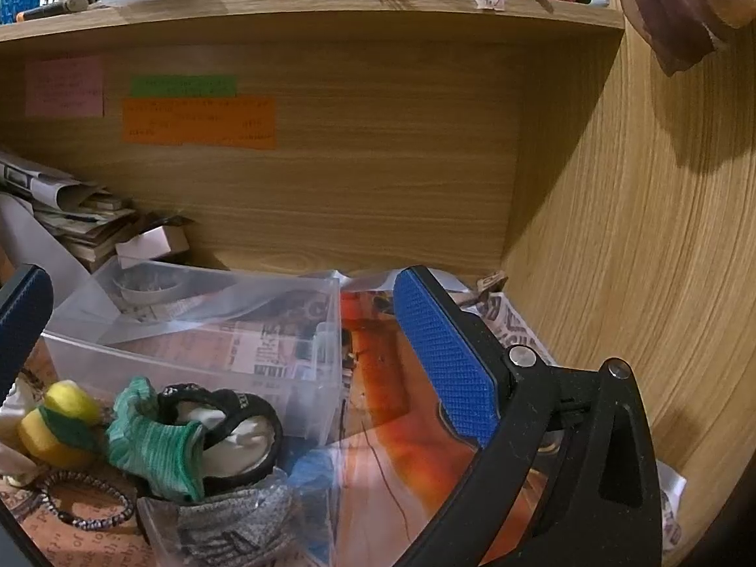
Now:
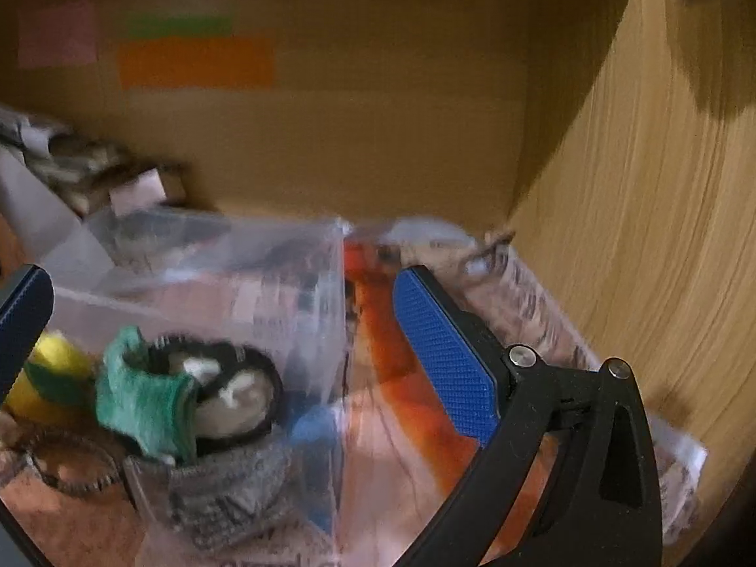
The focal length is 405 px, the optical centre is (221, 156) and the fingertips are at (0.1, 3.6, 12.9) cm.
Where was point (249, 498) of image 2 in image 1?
[253, 532]
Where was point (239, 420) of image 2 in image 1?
[243, 462]
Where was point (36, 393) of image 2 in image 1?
[50, 436]
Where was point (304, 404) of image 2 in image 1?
[303, 447]
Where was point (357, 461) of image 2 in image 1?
[353, 497]
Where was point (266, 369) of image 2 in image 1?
[267, 415]
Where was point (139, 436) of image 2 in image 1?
[150, 476]
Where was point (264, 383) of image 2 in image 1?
[266, 428]
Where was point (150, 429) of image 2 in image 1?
[160, 471]
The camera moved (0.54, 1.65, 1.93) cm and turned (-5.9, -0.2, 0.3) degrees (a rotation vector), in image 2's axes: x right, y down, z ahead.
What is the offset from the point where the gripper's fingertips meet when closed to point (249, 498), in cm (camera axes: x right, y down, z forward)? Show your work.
In image 1: (253, 532)
Lens distortion: too large to triangulate
Depth ≈ 16.6 cm
Right of the camera ≈ 1.6 cm
Down from the camera ≈ 19.2 cm
Offset = (right, down, depth) - fingertips = (1.6, 19.2, 16.6) - (0.1, 3.6, 12.9) = (1.5, 15.6, 3.7) cm
Between the fingers? no
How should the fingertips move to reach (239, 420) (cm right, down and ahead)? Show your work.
In image 1: (243, 462)
Lens distortion: too large to triangulate
Depth ≈ 22.4 cm
Right of the camera ≈ 1.2 cm
Down from the camera ≈ 17.3 cm
Offset = (right, down, depth) - fingertips = (1.2, 17.3, 22.4) - (0.1, 3.6, 12.9) = (1.1, 13.7, 9.5) cm
Between the fingers? no
